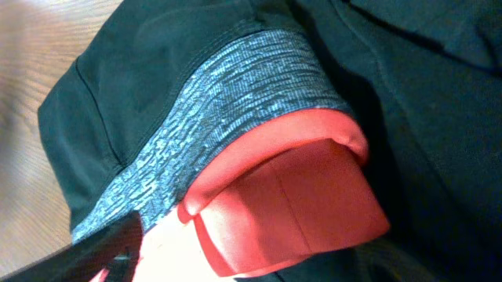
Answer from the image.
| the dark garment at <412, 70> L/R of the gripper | right |
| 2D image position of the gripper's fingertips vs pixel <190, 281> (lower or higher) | higher |
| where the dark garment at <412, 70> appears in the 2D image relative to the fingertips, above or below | above |
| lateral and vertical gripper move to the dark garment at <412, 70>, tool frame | right by 6.4 centimetres and up by 5.5 centimetres |
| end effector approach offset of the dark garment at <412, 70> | 3.0 centimetres |
